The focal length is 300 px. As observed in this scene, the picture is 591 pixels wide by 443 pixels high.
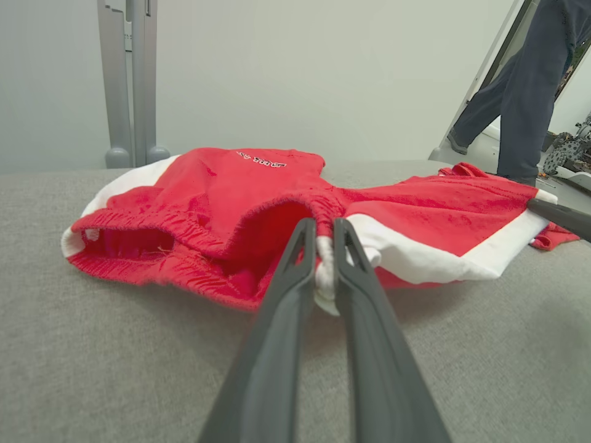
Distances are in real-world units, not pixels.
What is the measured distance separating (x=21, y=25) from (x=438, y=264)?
23.17 inches

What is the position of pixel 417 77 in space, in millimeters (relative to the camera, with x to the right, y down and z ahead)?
(348, -411, 816)

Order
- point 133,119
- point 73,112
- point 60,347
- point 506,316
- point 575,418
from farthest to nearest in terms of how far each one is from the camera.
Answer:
point 133,119, point 73,112, point 506,316, point 575,418, point 60,347

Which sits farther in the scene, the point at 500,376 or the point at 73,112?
the point at 73,112

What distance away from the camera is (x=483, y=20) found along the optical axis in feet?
2.621

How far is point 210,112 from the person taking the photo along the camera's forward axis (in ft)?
1.982

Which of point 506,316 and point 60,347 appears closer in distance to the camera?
point 60,347

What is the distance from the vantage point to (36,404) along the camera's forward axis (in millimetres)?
134

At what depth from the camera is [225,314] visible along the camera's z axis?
188mm

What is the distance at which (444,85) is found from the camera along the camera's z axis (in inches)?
35.15

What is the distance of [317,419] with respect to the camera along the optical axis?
0.155 m

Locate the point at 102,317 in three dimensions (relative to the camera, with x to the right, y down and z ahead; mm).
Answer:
(-106, 53, 171)

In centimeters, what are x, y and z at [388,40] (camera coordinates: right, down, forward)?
(22.6, -43.9, 69.6)

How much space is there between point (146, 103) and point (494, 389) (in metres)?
0.620

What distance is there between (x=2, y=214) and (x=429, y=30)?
2.956 ft

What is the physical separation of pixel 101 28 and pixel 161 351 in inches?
19.92

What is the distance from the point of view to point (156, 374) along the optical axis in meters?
0.155

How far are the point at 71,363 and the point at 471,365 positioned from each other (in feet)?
0.783

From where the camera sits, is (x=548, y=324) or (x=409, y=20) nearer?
(x=548, y=324)

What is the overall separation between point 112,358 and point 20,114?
1.662 ft

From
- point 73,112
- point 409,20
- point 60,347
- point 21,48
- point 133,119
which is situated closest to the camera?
point 60,347

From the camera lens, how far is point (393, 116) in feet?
2.852

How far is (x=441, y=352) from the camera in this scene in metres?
0.204
